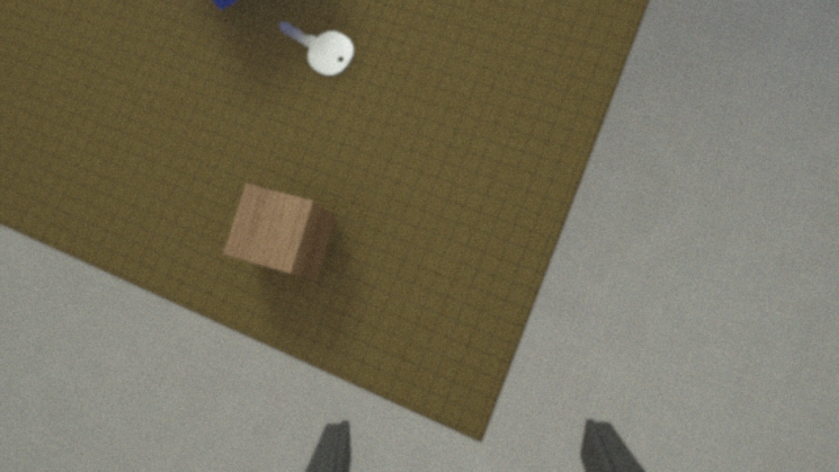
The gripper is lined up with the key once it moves 6 centimetres to the left and 2 centimetres up.
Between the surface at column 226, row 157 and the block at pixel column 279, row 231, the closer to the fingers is the block at pixel column 279, row 231.
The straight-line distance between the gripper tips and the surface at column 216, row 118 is 32 centimetres.
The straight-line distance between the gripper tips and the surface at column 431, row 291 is 23 centimetres.
